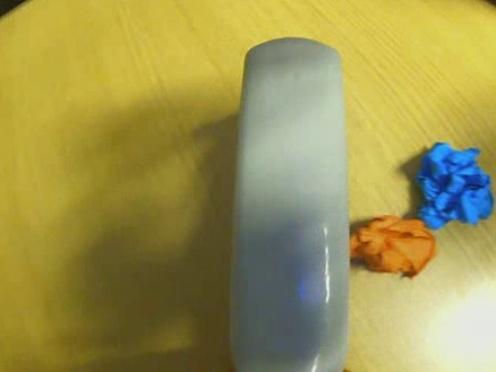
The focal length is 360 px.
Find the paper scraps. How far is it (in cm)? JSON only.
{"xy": [426, 212], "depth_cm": 15.4}
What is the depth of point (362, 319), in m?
0.150
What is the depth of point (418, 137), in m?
0.166
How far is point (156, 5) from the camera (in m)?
0.196
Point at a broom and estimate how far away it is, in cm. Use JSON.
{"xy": [290, 223], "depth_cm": 10.1}
